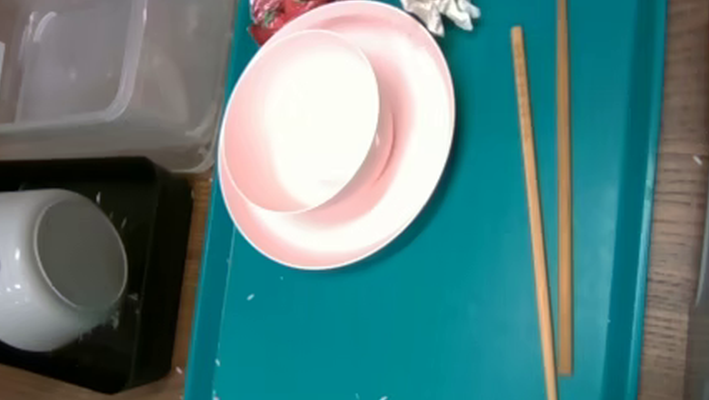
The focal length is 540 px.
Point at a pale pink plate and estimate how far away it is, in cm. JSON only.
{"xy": [325, 239], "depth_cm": 36.9}
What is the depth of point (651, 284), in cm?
28.5
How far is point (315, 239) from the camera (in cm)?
37.3
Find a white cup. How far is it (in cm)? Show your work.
Position in the image: (50, 294)
Endpoints: (25, 191), (61, 345)
Size in pixels = sqrt((61 - 25)^2 + (345 - 191)^2) = 158 px
Real size: about 10.6 cm
Distance = focal length * real size / size in pixels = 540 * 10.6 / 158 = 36.2 cm
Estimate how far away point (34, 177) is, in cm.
53.9
